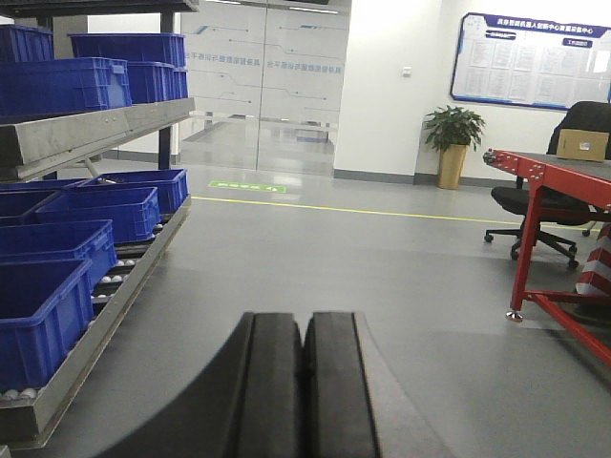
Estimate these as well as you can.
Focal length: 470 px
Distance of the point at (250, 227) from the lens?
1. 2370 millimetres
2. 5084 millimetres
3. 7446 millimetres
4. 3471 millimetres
4.
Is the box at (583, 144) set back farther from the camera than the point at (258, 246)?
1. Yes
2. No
2.
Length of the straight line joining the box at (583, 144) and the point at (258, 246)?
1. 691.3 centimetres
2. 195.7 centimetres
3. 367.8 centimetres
2.
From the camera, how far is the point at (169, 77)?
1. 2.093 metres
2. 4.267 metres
1.
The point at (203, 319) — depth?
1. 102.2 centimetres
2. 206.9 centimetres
2.
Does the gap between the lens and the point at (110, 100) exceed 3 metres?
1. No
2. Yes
1.
